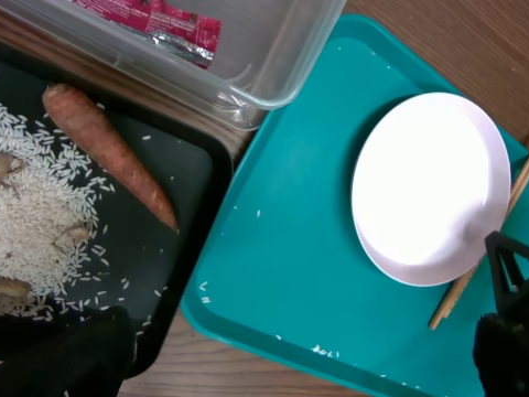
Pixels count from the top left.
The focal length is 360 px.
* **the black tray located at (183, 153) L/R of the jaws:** left
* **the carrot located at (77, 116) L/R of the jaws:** left
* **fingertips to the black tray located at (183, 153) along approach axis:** 20 centimeters
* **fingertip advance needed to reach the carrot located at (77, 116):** 16 centimeters
